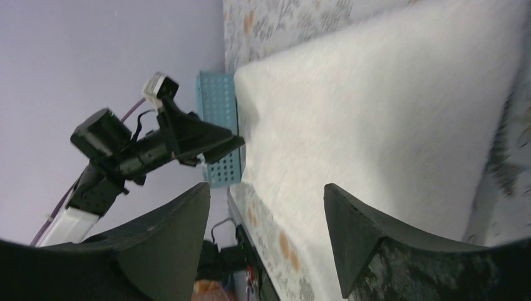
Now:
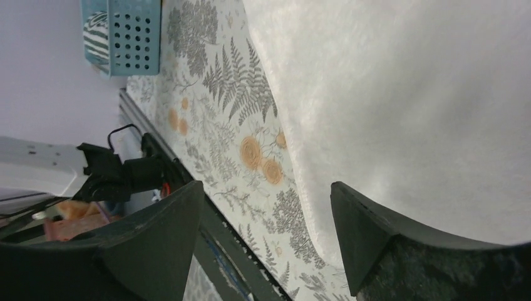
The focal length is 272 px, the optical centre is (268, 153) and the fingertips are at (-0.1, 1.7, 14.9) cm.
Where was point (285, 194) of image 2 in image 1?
[302, 280]
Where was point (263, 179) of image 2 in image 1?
[292, 267]
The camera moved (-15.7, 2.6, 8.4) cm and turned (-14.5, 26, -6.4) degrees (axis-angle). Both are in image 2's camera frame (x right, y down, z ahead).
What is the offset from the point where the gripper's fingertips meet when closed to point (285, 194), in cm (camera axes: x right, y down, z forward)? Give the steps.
Same point in image 1: (302, 280)
Lens distortion: small
With the camera's turn undone = (302, 280) rotated by (14.5, -26, 6.4) degrees = (166, 203)
Shift in x = 166 - 285 = -119 px
Pixels from centre = 166 - 268 = -102 px
Depth = (focal length * move right - pixels from centre * move ahead) / shift = (272 * (-15.7) - (-102) * 8.4) / (-119) = (-4270.4 - (-856.8)) / (-119) = -3413.6 / (-119) = 28.7 cm
Right of the camera: about 1.9 cm
Down from the camera: about 4.2 cm
From the fingertips = (right, down, depth) - fingertips = (1.9, 4.2, 28.7) - (-0.1, 1.7, 14.9) = (2.0, 2.5, 13.8) cm
Between the fingers? no
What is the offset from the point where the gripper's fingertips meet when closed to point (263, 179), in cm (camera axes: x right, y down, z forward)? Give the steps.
Same point in image 1: (292, 267)
Lens distortion: small
With the camera's turn undone = (292, 267) rotated by (14.5, -26, 6.4) degrees = (157, 192)
Shift in x = 157 - 263 = -106 px
Pixels from centre = 157 - 268 = -111 px
Depth = (focal length * move right - pixels from centre * move ahead) / shift = (272 * (-15.7) - (-111) * 8.4) / (-106) = (-4270.4 - (-932.4)) / (-106) = -3338 / (-106) = 31.5 cm
Right of the camera = (x - centre x) * depth / focal length = (263 - 268) * 31.5 / 272 = -0.6 cm
Down from the camera = (y - centre y) * depth / focal length = (179 - 153) * 31.5 / 272 = 3.0 cm
From the fingertips = (right, down, depth) - fingertips = (-0.6, 3.0, 31.5) - (-0.1, 1.7, 14.9) = (-0.5, 1.3, 16.6) cm
Between the fingers? no
